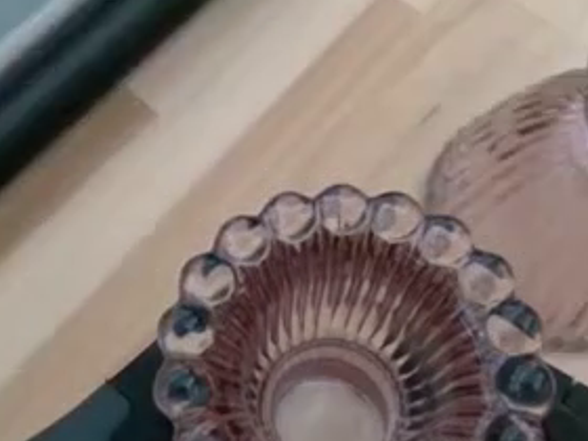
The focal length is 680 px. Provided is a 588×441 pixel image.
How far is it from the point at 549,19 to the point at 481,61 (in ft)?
0.082

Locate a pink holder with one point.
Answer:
(349, 383)

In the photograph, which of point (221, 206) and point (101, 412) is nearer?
point (101, 412)

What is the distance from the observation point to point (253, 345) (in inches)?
2.94

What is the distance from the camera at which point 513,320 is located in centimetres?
7.2

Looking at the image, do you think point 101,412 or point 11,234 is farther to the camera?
point 11,234

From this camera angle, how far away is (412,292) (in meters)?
0.073

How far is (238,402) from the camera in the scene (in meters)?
0.079

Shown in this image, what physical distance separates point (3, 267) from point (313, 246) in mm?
138

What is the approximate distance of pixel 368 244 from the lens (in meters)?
0.072

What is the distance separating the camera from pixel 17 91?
0.614ft

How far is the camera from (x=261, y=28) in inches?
8.14

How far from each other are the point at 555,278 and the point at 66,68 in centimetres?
14.1

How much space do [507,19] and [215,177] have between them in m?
0.098

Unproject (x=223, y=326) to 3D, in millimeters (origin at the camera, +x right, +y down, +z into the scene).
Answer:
(-8, 11, 73)

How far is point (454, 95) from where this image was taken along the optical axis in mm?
195

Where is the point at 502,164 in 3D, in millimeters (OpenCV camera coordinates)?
(48, -13, 159)
